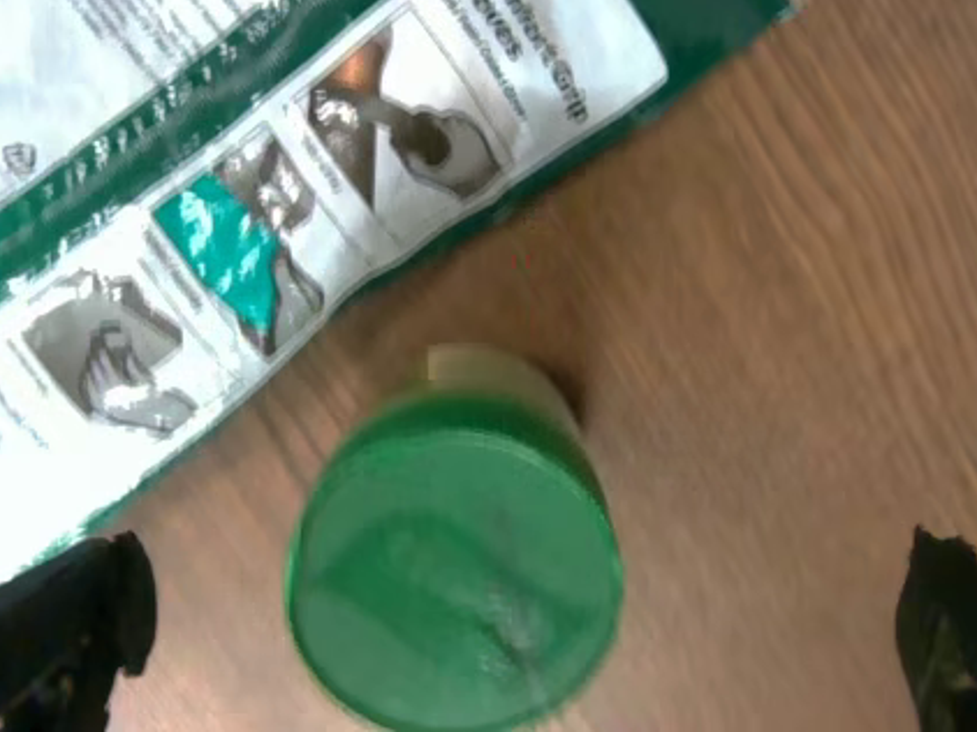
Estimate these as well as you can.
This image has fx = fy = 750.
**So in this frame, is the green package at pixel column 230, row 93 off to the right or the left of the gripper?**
left

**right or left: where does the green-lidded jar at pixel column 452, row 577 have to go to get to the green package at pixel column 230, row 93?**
left

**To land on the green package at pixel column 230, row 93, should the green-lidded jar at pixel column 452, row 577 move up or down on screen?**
up

